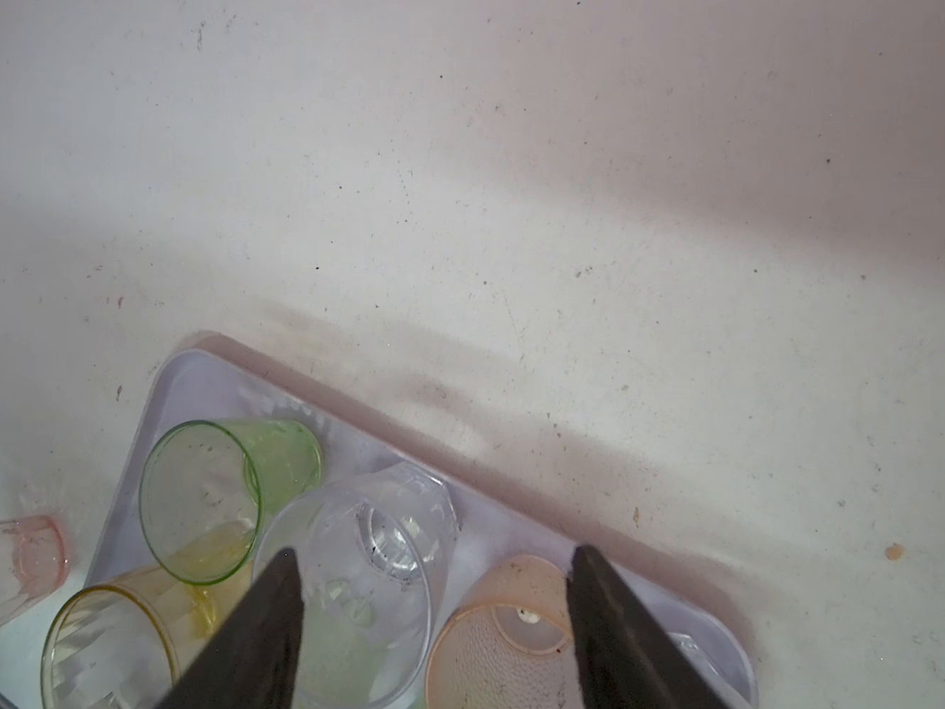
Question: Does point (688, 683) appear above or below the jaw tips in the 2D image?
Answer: Point (688, 683) appears below the jaw tips in the 2D image.

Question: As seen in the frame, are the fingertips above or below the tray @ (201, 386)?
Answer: In the frame, the fingertips are below the tray @ (201, 386).

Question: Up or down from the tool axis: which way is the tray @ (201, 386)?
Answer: You'd move down.

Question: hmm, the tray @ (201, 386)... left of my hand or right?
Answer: My answer: left.

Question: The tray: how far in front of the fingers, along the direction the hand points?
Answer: Close to 21 centimeters.

